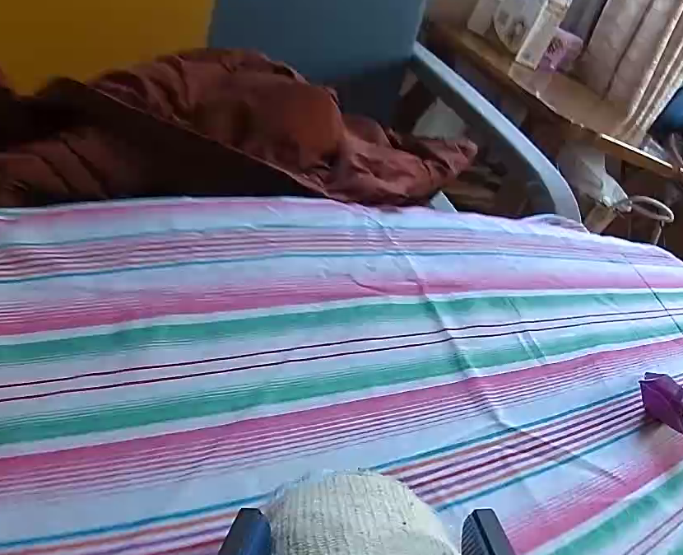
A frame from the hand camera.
Prompt: For the table at (212, 338) and the cluttered wooden desk at (583, 108), which is farther from the camera?
Response: The cluttered wooden desk

Prompt: camera to the small purple packet at (665, 398) distance pls
Report lengths in centimeters.
Response: 31.9cm

Prompt: What's the range from the camera to the rust-red garment at (146, 128), in centimeters?
Response: 39.0cm

Prompt: Please tell me the depth of pixel (49, 517) as seen from the camera. Report lengths in centimeters.
Response: 16.6cm

